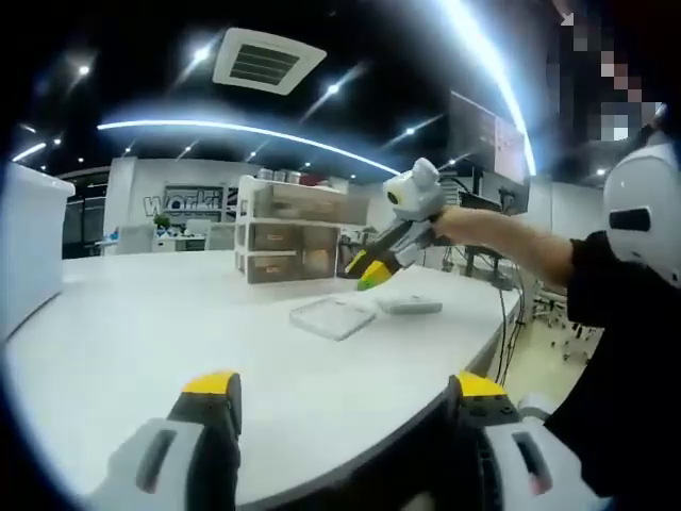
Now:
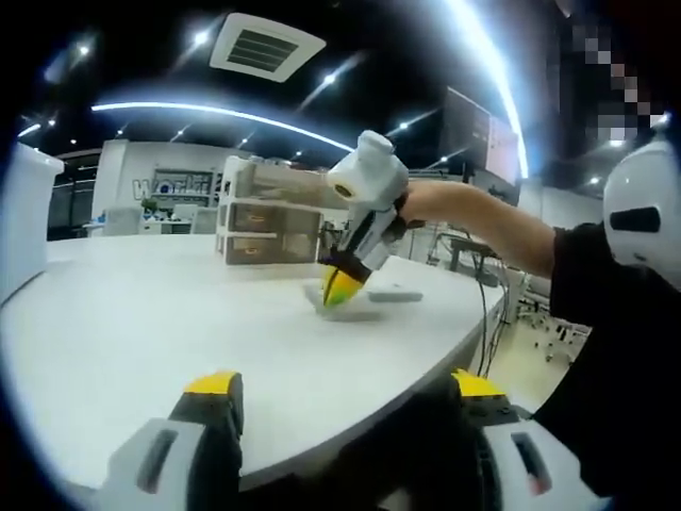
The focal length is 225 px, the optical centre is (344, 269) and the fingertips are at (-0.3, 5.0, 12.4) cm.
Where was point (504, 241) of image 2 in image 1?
[525, 255]
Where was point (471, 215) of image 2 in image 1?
[494, 233]
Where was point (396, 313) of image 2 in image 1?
[417, 324]
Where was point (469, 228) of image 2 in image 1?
[491, 244]
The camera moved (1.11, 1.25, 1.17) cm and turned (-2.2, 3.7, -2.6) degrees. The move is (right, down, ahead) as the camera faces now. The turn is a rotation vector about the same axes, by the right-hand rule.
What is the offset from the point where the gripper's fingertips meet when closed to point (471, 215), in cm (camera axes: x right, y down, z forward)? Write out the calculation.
Same point in image 1: (494, 233)
Lens distortion: too large to triangulate
Estimated depth ≈ 24.1 cm
Right of the camera ≈ 15.7 cm
Down from the camera ≈ -6.7 cm
From the fingertips = (right, down, depth) − fingertips = (15.7, -6.7, 24.1) − (-0.3, 5.0, 12.4) = (16.0, -11.7, 11.7) cm
Would the fingertips close on that exact spot? no
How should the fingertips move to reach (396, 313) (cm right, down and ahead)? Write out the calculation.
Same point in image 1: (417, 324)
Lens distortion: small
Corrected for the turn = (417, 324) rotated by (2.2, -3.7, 2.6) degrees = (398, 317)
Shift in y = 317 − 313 = 4 px, too small to triangulate
Estimated depth ≈ 32.3 cm
Right of the camera ≈ 7.6 cm
Down from the camera ≈ 6.4 cm
From the fingertips = (right, down, depth) − fingertips = (7.6, 6.4, 32.3) − (-0.3, 5.0, 12.4) = (7.9, 1.4, 19.9) cm
Would the fingertips close on that exact spot? no
